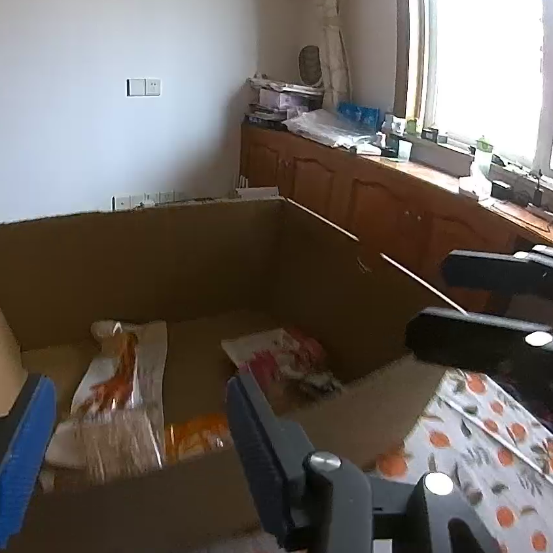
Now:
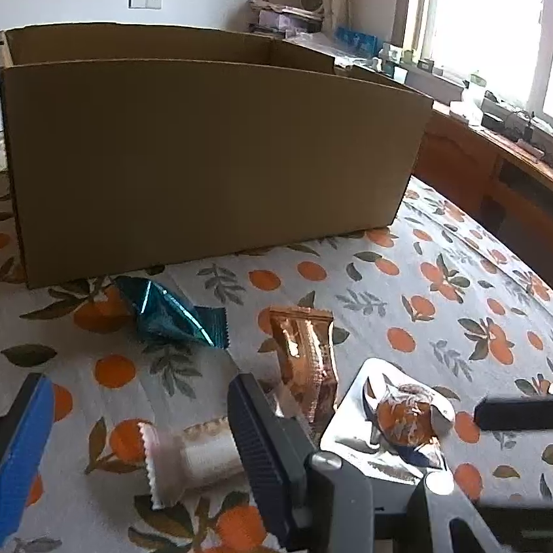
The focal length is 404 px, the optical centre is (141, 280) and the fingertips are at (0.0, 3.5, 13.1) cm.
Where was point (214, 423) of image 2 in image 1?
out of view
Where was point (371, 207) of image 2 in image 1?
[384, 438]
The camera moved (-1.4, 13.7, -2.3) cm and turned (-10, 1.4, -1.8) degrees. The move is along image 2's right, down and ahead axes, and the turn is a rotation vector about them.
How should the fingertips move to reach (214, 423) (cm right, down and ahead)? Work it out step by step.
Match in image 1: out of view, so can't triangulate
Depth by eye ≈ 14.7 cm
Right of the camera ≈ 2.8 cm
Down from the camera ≈ 5.5 cm
Offset = (right, down, depth) - fingertips = (2.8, 5.5, 14.7) - (0.0, 3.5, 13.1) = (2.8, 2.0, 1.6) cm
Is that point where the fingertips would close? no
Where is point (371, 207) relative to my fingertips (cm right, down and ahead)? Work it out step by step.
Match in image 1: (384, 438)
Lens distortion: too large to triangulate
Depth by eye ≈ 27.4 cm
Right of the camera ≈ 17.9 cm
Down from the camera ≈ -5.7 cm
Offset = (right, down, depth) - fingertips = (17.9, -5.7, 27.4) - (0.0, 3.5, 13.1) = (17.9, -9.2, 14.3) cm
Is that point where the fingertips would close? no
